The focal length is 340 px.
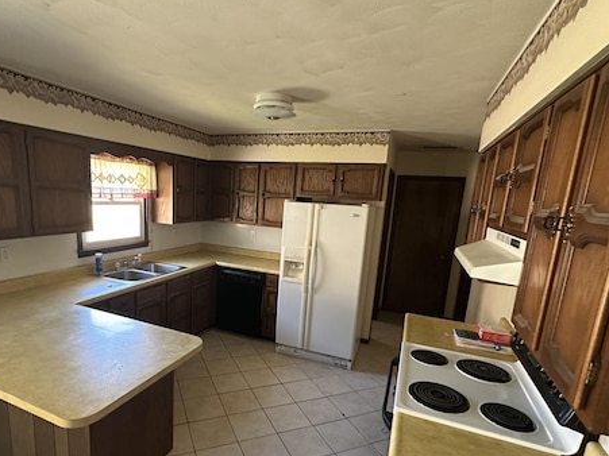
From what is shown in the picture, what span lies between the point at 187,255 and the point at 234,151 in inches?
56.5

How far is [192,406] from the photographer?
98.6 inches

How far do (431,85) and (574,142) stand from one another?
126 cm

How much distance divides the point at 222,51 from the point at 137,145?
185 centimetres

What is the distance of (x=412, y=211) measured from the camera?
5.14 m

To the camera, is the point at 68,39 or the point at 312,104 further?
the point at 312,104

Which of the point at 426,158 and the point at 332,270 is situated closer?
the point at 332,270

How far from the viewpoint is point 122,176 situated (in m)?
3.19

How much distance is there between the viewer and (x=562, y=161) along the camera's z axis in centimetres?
124

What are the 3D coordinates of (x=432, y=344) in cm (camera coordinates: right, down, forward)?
(76, 73, 212)

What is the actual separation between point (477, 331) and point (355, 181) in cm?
196

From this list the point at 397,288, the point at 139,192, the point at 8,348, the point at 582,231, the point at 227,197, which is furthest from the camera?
the point at 397,288

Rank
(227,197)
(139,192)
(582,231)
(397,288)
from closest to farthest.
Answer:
(582,231)
(139,192)
(227,197)
(397,288)

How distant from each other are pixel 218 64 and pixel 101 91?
1231 mm

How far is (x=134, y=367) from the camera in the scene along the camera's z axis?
145cm

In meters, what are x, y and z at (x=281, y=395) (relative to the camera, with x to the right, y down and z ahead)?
(-0.21, 1.48, 2.83)

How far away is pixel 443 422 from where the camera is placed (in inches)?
52.8

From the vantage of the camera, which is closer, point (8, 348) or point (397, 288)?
point (8, 348)

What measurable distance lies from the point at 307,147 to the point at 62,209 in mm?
2526

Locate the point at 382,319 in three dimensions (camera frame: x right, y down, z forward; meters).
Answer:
(1.12, 1.39, 5.14)

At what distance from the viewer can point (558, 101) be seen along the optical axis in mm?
1368

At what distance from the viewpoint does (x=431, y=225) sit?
5085 mm

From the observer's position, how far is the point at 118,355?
60.9 inches
